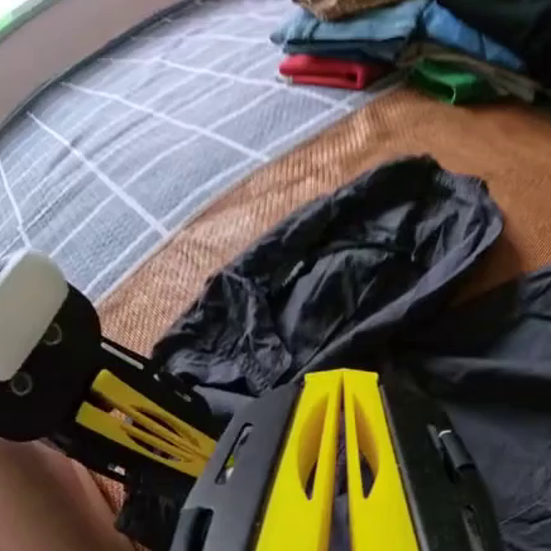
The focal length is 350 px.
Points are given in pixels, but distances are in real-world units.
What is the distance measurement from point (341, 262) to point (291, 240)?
68 millimetres

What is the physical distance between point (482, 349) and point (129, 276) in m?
0.484

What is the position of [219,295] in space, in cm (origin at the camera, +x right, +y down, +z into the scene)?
(-6.5, 2.1, 41.1)

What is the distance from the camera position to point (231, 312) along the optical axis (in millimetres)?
404

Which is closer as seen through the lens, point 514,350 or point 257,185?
point 514,350

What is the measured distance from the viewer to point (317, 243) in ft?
1.411

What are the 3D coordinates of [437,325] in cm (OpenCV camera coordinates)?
(16.6, 4.7, 33.5)

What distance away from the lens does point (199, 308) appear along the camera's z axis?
1.351 ft

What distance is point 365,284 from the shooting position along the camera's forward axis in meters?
0.386

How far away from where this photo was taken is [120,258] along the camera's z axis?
1.824 ft

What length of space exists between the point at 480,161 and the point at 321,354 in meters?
0.429

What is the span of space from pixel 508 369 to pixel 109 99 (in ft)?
4.254

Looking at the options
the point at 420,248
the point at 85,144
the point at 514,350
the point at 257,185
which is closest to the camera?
the point at 514,350

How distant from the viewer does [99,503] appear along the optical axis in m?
0.307

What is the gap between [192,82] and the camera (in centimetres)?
95.2

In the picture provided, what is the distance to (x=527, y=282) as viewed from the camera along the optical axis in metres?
0.338

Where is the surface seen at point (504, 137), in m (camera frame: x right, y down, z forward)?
(0.382, -0.273, 0.532)

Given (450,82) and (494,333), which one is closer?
(494,333)

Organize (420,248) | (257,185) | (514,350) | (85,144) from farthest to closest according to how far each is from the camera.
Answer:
(85,144), (257,185), (420,248), (514,350)

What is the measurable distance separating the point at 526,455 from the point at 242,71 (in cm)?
103.7

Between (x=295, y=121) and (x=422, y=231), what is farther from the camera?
(x=295, y=121)

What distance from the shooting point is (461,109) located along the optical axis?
1.974ft

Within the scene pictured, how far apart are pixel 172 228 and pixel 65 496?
0.398 metres
